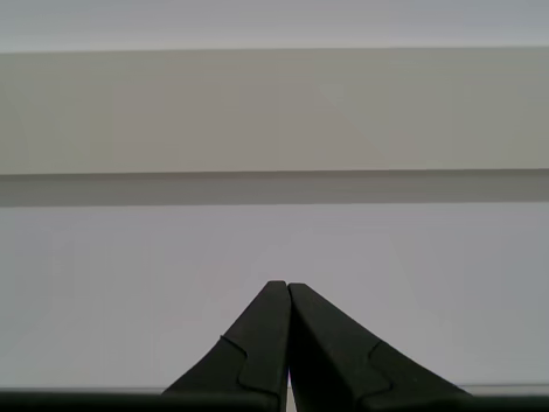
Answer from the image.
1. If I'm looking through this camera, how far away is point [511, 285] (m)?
0.555m
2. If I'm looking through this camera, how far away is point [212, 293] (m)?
0.535m
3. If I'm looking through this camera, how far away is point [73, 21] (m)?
0.406m
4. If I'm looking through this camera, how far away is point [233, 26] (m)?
0.417m
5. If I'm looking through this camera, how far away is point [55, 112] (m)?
0.420m
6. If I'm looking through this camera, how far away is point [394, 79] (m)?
0.428m
